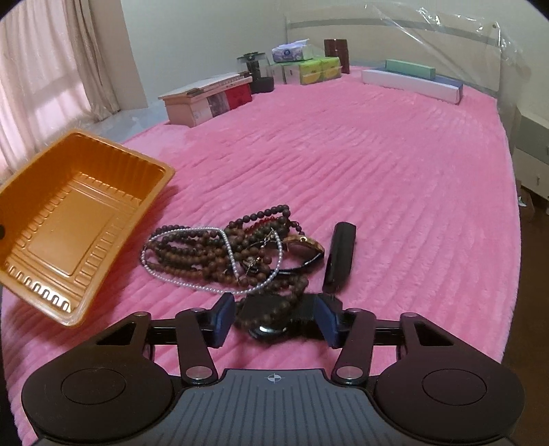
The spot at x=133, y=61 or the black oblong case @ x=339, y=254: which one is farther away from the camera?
The spot at x=133, y=61
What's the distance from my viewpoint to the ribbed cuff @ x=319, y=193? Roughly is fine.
I'd need a view that shows the ribbed cuff, and this one doesn't.
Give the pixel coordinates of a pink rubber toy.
No pink rubber toy in view, so I can't say.
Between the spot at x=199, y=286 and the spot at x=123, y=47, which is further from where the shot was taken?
The spot at x=123, y=47
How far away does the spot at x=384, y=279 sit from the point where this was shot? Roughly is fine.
About 207 millimeters
